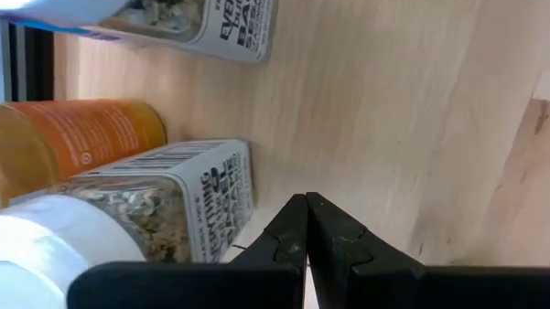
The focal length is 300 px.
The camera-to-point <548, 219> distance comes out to 6.8 in.
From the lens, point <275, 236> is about 2.8 in away.
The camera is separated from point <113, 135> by 5.0 in.
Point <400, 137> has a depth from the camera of 5.5 in.
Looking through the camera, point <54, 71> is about 8.3 in away.
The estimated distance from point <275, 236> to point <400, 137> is 3.8 in.
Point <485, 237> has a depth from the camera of 7.2 in.
